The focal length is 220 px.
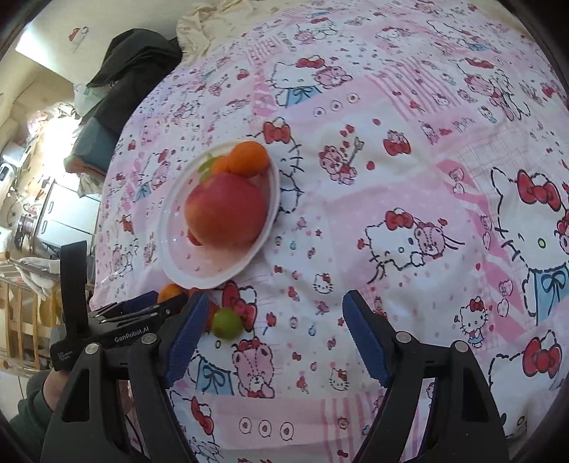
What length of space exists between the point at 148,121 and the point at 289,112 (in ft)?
1.466

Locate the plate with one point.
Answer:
[167, 228]

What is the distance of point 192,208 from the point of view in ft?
0.645

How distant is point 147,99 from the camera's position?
484 millimetres

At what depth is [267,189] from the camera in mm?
225

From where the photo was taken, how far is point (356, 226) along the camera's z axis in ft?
0.569

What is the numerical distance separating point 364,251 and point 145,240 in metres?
0.342

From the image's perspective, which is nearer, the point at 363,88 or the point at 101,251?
the point at 363,88

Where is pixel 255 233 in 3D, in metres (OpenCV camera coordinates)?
(-0.019, -0.003, 0.211)

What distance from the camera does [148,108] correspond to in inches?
18.59

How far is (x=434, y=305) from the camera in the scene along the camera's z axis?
0.382 ft

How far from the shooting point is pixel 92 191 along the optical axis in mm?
703

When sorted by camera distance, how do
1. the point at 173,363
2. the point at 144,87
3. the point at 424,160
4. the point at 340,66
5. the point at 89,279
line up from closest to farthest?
the point at 173,363 < the point at 424,160 < the point at 340,66 < the point at 144,87 < the point at 89,279

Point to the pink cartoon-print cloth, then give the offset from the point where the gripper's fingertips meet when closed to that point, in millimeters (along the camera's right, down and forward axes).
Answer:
[409, 178], offset (115, -87, 30)

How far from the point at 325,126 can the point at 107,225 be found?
0.480m

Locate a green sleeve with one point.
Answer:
(39,392)

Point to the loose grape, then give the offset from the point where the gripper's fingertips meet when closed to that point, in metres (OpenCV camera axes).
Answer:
(226,322), offset (-0.047, 0.044, 0.061)

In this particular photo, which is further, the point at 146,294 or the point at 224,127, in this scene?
the point at 224,127

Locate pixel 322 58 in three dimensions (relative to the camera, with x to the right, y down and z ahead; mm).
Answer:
(73, -277, 251)

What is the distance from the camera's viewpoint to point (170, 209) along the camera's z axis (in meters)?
0.304
